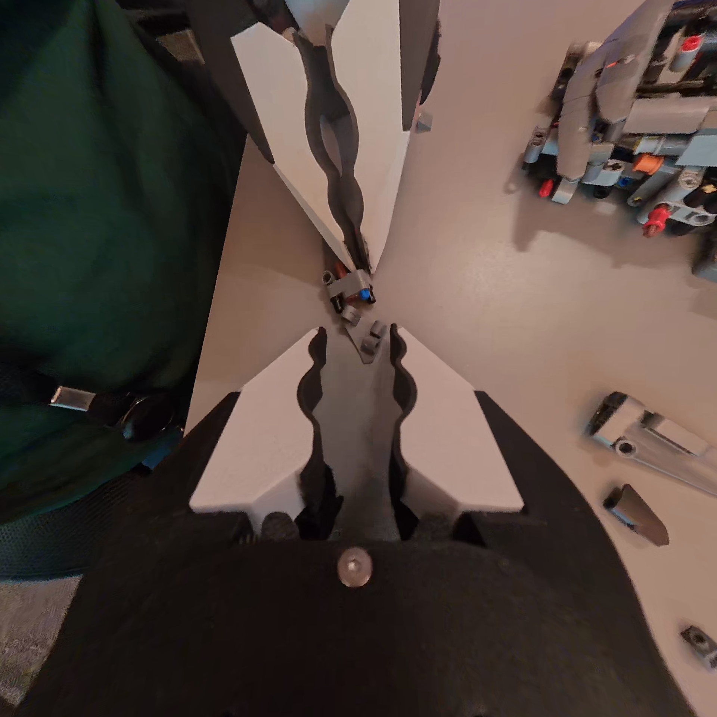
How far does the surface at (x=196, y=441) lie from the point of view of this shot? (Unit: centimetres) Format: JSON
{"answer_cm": 8}
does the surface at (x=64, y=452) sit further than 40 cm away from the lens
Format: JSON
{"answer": false}
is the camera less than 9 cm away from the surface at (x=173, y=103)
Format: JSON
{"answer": false}
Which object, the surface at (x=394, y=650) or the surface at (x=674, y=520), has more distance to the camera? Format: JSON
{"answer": "surface at (x=674, y=520)"}
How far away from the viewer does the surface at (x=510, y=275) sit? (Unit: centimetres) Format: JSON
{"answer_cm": 16}
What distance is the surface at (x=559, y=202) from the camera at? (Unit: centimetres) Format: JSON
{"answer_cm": 16}
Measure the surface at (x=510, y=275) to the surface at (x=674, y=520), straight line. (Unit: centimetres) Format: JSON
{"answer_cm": 13}
